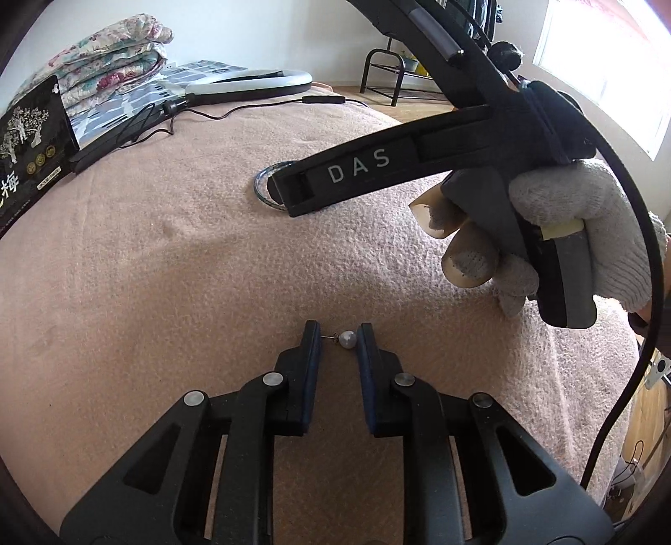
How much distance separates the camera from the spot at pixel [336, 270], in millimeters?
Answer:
148
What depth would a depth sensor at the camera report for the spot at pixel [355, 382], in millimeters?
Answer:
110
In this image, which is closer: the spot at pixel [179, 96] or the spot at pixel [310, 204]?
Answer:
spot at pixel [310, 204]
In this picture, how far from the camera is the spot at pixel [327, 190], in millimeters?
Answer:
86
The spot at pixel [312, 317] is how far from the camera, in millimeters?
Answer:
127
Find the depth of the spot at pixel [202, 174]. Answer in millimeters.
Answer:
194
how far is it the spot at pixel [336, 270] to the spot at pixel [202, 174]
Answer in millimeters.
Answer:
149
